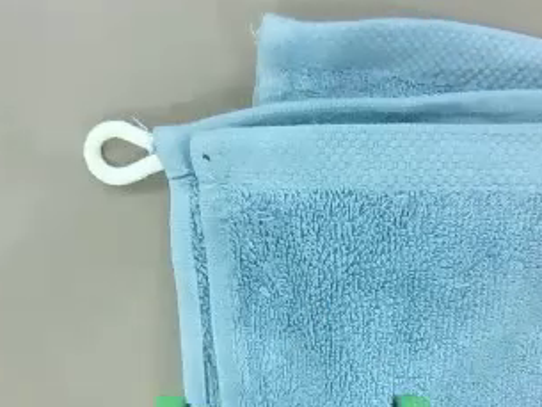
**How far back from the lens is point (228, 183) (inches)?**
7.6 in.

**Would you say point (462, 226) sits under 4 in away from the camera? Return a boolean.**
False

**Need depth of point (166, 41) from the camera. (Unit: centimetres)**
20.9 cm.

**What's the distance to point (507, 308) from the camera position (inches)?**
7.2 in.

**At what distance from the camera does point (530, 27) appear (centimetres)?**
18.7 cm.

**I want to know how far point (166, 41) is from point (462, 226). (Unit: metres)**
0.112 m.

